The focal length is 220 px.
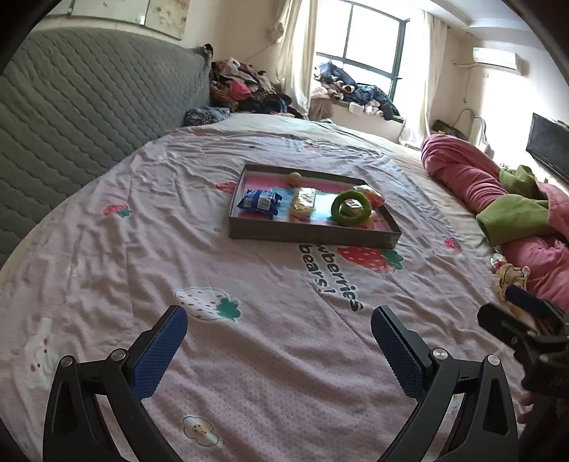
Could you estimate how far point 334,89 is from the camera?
2270 millimetres

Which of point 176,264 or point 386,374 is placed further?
point 176,264

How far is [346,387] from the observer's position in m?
0.17

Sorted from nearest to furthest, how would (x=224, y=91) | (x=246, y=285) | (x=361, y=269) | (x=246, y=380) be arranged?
1. (x=246, y=380)
2. (x=246, y=285)
3. (x=361, y=269)
4. (x=224, y=91)

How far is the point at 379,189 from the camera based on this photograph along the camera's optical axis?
55.8 centimetres

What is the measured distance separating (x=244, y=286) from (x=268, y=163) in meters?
0.42

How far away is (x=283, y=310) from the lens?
0.25 metres

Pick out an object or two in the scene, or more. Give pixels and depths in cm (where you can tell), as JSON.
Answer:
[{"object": "cream scrunchie", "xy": [510, 277]}, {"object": "grey quilted headboard", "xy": [89, 100]}, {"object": "yellow packet", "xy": [303, 203], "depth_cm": 39.2}, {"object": "shallow dark tray", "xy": [313, 235], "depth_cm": 35.2}, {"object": "small round nut", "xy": [294, 178], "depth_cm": 49.0}, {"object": "green ring", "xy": [350, 207]}]

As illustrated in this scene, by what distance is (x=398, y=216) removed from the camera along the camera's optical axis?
46.7cm

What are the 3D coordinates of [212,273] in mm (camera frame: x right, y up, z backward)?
(-90, -39, -278)

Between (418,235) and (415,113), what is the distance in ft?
9.49

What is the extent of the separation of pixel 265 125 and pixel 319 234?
3.402 ft

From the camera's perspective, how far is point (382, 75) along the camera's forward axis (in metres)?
2.48

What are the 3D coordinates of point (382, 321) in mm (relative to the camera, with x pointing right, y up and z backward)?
(52, -40, -100)

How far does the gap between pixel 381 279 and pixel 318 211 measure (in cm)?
18.8

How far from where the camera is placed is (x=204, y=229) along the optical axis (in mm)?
347

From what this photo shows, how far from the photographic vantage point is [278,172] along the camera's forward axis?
0.52 meters

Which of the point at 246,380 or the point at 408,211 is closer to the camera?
the point at 246,380
